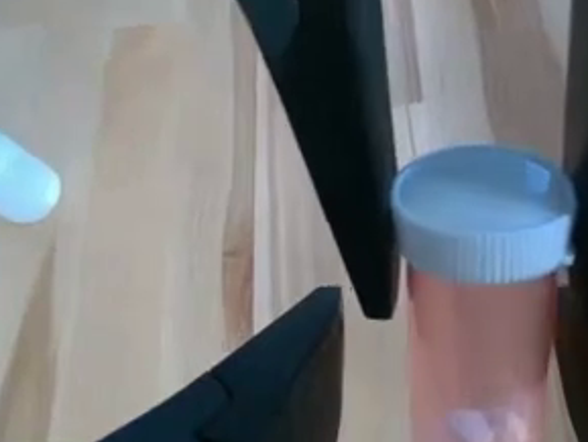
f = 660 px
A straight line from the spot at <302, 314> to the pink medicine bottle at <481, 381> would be 2.7 cm long.
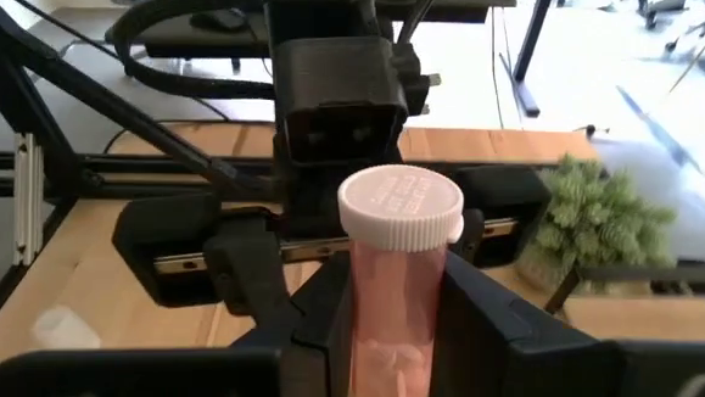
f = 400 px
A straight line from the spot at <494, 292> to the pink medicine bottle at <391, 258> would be 2.1 cm long.
